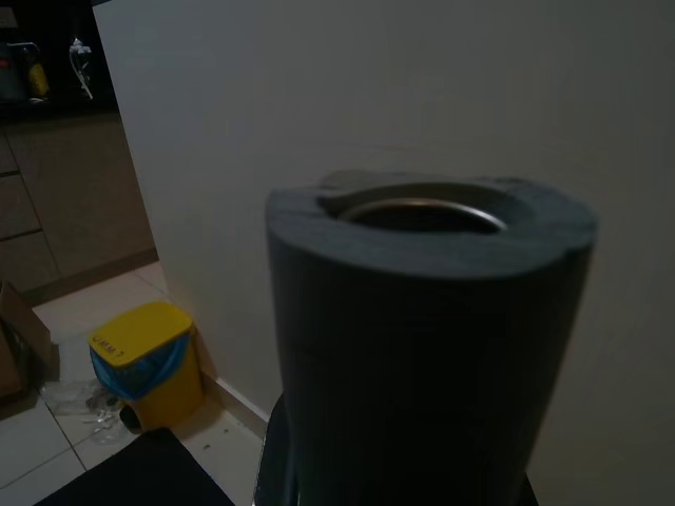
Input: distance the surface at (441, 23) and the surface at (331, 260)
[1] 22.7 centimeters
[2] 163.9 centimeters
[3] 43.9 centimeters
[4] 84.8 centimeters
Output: 3
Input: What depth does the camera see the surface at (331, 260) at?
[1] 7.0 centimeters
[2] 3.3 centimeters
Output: 1
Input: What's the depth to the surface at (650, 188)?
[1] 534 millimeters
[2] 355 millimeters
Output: 2
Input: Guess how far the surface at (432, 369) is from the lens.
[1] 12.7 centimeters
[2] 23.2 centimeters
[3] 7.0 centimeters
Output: 3
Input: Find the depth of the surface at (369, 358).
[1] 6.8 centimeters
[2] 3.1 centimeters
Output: 1
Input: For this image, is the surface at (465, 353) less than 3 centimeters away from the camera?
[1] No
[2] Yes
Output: 1
